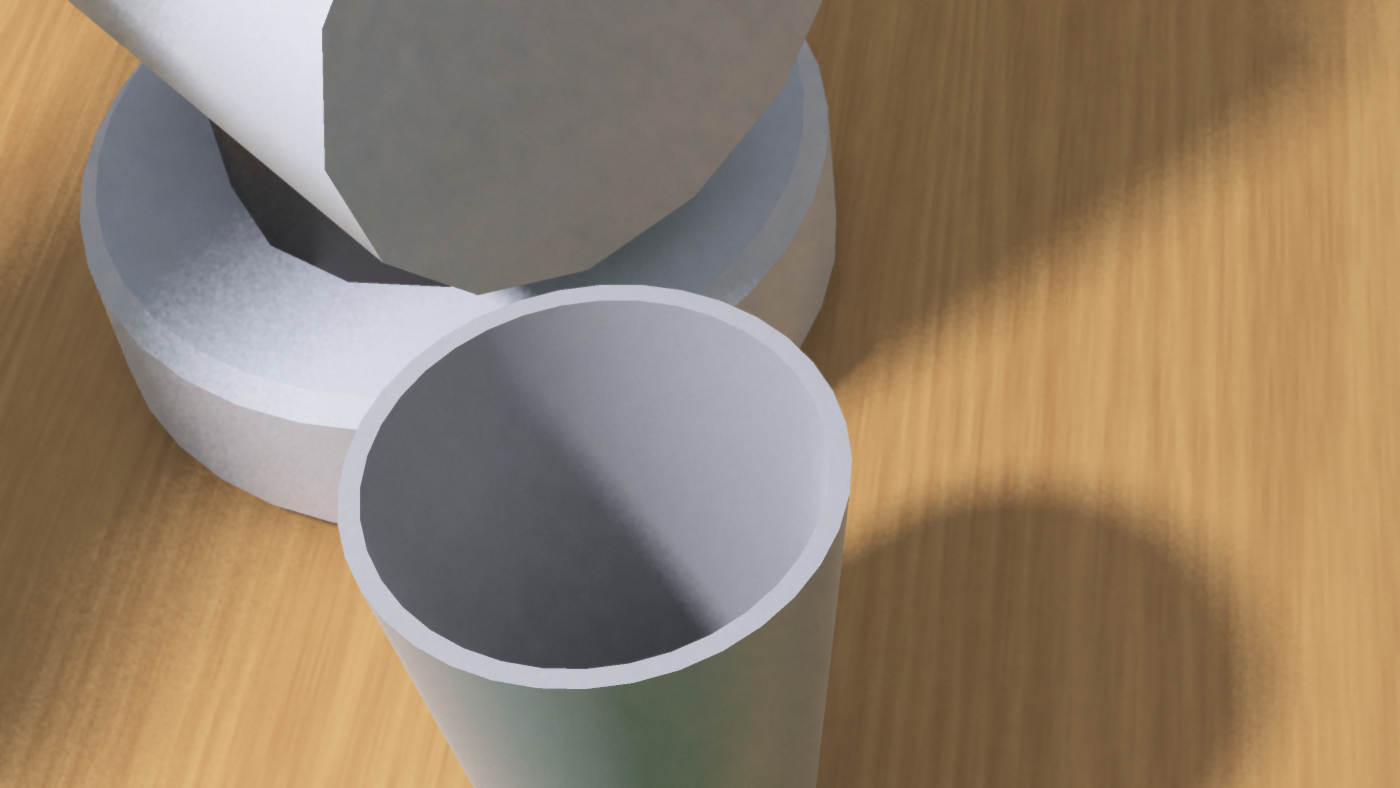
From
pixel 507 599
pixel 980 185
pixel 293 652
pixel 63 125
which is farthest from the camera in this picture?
pixel 63 125

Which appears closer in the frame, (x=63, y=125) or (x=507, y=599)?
(x=507, y=599)

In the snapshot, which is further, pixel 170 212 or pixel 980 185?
pixel 980 185

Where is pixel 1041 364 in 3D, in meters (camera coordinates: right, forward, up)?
(0.061, 0.450, 0.005)

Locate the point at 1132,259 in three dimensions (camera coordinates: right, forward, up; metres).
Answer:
(0.080, 0.465, 0.025)

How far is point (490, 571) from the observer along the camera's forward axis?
0.38 m

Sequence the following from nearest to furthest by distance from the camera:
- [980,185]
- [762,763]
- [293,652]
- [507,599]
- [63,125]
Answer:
[762,763] < [507,599] < [293,652] < [980,185] < [63,125]

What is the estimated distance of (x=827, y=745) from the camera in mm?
402

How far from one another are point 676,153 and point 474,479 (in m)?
0.07

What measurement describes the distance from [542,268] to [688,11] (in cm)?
4.7

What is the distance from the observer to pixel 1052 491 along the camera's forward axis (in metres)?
0.43

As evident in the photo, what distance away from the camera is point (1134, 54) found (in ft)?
1.64

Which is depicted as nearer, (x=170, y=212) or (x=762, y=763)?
(x=762, y=763)

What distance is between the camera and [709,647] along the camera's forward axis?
314mm

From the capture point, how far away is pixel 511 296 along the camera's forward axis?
0.42 m

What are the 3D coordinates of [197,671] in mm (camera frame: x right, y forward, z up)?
(-85, 423, -47)

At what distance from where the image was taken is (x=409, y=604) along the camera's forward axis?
349 millimetres

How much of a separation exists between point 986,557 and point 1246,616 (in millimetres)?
44

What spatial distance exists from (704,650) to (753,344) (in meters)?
0.05

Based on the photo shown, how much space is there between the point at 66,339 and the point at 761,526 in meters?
0.17

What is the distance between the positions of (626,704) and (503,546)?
6.6cm

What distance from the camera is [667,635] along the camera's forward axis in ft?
1.31

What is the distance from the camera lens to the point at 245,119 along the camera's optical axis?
37.5 cm
